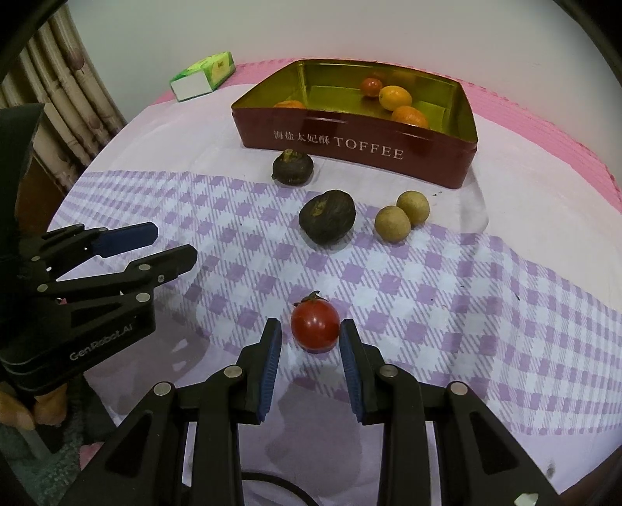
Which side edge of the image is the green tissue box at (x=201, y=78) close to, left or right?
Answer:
left
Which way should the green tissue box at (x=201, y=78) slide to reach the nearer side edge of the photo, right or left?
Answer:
left
